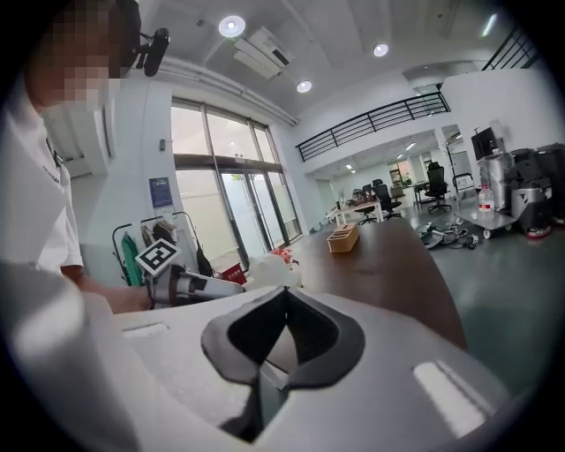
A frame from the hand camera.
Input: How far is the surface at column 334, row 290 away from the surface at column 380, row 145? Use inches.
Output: 202.6 in
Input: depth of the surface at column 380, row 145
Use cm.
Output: 355.3 cm
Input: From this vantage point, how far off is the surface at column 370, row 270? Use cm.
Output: 46.9 cm
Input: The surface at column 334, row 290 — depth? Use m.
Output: 0.444 m
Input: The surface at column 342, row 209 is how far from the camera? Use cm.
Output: 261.3 cm
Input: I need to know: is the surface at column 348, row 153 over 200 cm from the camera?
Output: yep
